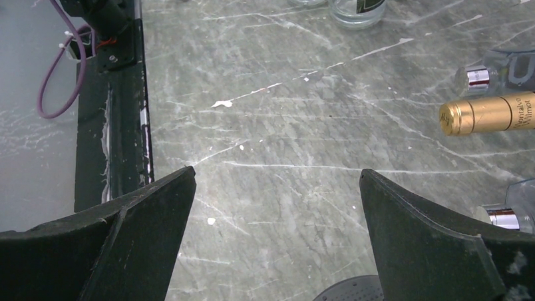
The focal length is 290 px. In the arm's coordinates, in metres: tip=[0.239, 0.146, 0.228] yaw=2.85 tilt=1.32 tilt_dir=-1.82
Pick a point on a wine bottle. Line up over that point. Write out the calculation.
Wine bottle: at (525, 110)
Going straight down, the gripper lands at: (310, 233)
Offset right in the image ≈ 0.176 m
Offset up in the image ≈ 0.065 m
Image right, in the arm's axes = (cos(yaw), sin(yaw)) = (cos(2.85), sin(2.85)) = (-0.958, 0.287)
Image up, in the arm's axes = (-sin(yaw), cos(yaw)) = (-0.287, -0.958)
Move = offset right × image right + offset up × image up = 0.176 × (-0.958, 0.287) + 0.065 × (-0.287, -0.958) = (-0.187, -0.012) m
New position = tip + move = (0.239, 0.146) + (-0.187, -0.012) = (0.052, 0.134) m
Length of the move = √((-0.187)² + (-0.012)²) = 0.187 m
Lined up to begin with (within 0.02 m)? 0.187 ≥ 0.02, so no
